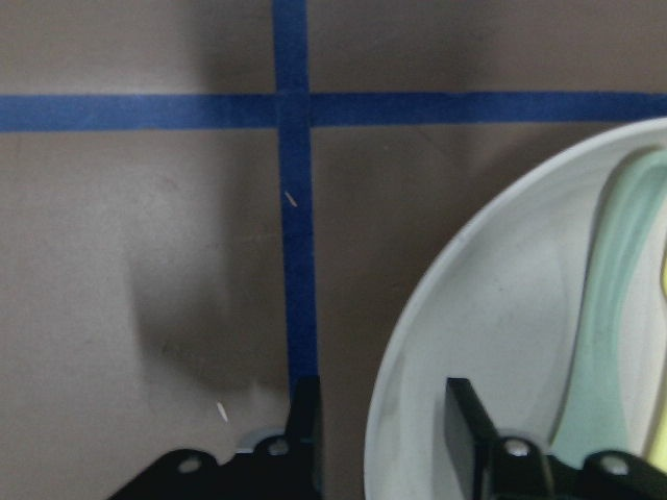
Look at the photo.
How far off is the plate near (490, 313) from whoever took this picture (centimetres)? Answer in JSON.

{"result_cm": 17.4}

What is the depth value of point (447, 225) (centimetres)? Answer in JSON.

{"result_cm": 17.1}

What's the z-distance of point (376, 120) from the camera (centimetres)? Answer in JSON.

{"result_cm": 15.9}

